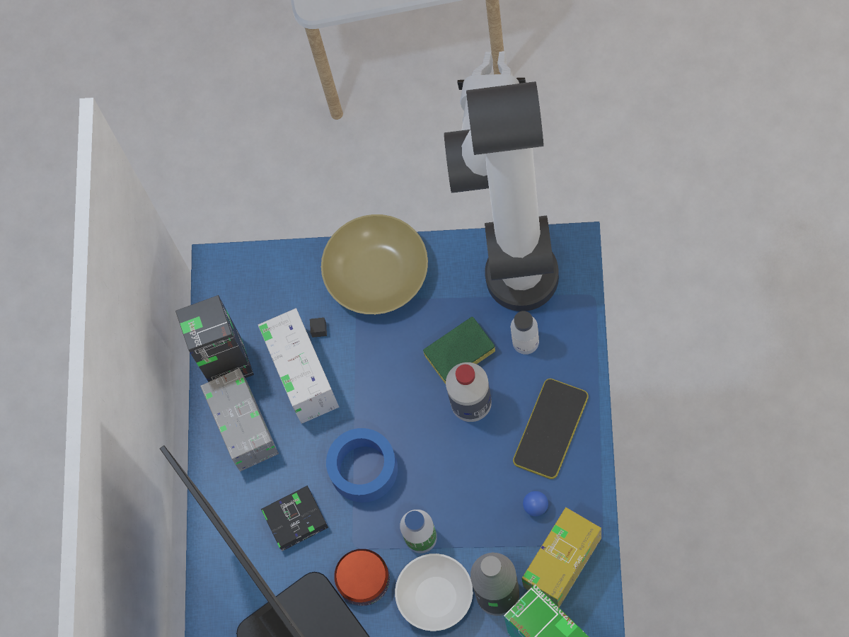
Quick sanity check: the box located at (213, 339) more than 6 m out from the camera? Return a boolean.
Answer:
False
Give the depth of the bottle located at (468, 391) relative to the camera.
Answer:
2.98 m.
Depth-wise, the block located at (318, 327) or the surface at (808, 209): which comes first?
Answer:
The block located at (318, 327).
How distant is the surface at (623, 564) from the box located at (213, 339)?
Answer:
1.32 m.
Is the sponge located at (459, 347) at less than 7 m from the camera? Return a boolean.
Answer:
True
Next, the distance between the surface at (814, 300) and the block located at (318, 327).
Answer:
1.40 m.
